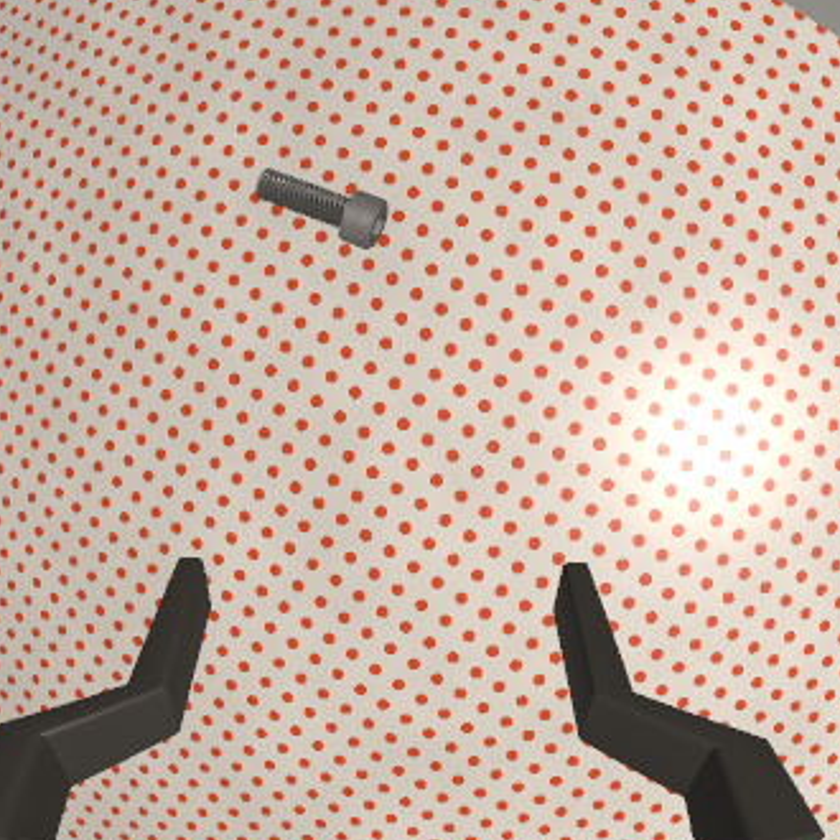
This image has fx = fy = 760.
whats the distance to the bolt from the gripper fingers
23.7 cm

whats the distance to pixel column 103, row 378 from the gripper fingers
28.6 cm

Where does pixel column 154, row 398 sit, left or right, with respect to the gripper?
left

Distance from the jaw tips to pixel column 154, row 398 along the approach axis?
22.0 cm

